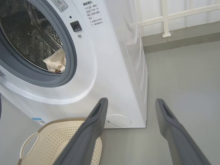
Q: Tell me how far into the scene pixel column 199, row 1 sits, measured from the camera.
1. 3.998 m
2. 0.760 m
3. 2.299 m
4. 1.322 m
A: 2.
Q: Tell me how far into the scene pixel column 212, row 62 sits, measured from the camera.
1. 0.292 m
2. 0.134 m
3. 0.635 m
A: 3.
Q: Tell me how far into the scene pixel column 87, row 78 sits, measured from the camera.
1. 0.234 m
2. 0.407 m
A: 2.
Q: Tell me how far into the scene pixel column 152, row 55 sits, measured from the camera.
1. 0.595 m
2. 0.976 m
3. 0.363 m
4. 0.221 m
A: 2.
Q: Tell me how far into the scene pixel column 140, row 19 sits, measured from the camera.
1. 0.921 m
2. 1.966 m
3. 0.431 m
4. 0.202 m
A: 1.
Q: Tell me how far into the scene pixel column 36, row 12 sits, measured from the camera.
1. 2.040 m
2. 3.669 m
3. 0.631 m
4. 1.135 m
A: 3.
